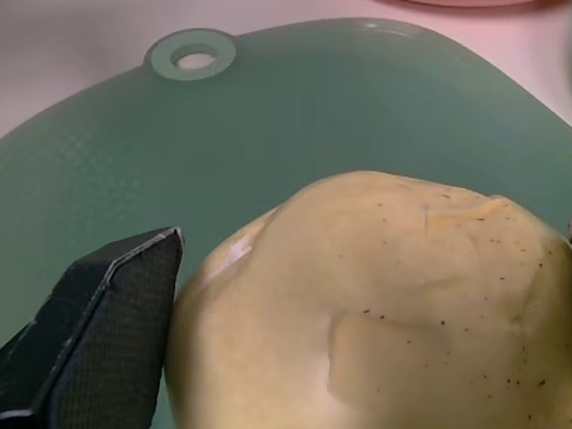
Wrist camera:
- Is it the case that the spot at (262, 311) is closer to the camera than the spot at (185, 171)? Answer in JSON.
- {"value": true}
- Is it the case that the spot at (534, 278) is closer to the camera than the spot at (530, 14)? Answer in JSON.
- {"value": true}
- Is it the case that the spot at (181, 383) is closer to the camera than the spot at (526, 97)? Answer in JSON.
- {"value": true}
